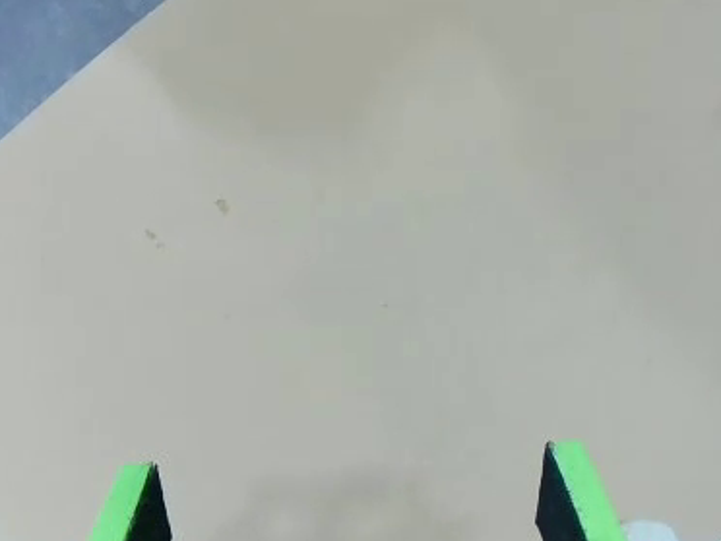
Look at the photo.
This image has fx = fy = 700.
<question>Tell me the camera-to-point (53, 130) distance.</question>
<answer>It's 53.0 cm away.</answer>
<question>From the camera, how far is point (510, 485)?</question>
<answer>Point (510, 485) sits about 42.6 cm away.</answer>
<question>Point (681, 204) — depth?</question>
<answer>44.7 cm or so.</answer>
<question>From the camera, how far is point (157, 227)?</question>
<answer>About 49.8 cm.</answer>
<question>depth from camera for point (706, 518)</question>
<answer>Somewhere near 40.3 cm.</answer>
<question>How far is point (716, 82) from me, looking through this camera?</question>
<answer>Estimated at 46.1 cm.</answer>
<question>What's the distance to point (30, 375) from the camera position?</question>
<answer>Its depth is about 48.8 cm.</answer>
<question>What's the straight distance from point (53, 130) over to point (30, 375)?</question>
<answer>Roughly 20.1 cm.</answer>
